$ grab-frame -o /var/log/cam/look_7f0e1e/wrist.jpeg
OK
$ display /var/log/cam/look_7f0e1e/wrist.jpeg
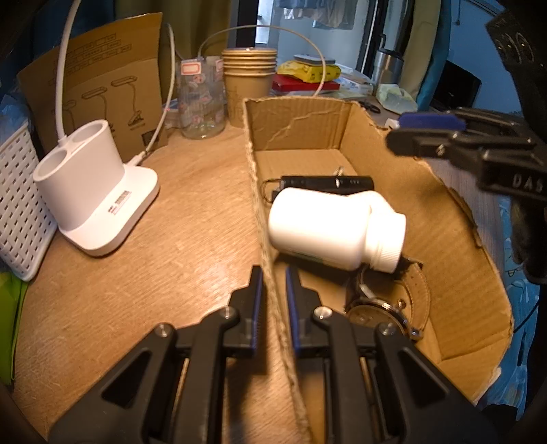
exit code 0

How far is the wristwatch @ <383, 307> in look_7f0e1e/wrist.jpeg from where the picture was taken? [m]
0.088
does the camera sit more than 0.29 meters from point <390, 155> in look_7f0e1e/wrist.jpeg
No
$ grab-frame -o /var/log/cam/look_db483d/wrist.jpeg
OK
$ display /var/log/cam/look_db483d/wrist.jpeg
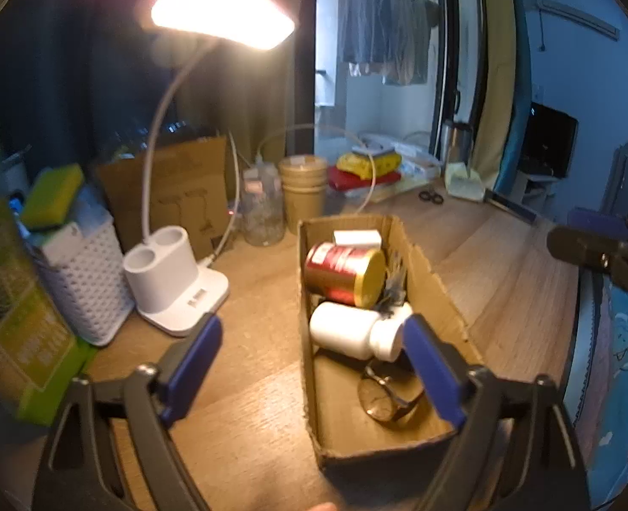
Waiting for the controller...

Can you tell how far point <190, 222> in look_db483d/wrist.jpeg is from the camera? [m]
0.318
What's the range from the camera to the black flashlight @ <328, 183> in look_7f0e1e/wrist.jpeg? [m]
0.173
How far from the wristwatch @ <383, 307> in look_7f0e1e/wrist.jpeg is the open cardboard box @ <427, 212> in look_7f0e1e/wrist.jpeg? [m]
0.085
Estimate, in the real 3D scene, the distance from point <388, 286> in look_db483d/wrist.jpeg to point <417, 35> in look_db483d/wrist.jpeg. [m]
1.747
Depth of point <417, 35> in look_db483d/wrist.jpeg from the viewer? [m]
1.114
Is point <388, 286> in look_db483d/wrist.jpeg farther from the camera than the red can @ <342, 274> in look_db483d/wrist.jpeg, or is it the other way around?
point <388, 286> in look_db483d/wrist.jpeg
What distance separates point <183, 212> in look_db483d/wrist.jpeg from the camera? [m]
0.304
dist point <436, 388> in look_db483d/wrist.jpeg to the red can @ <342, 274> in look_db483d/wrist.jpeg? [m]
0.152
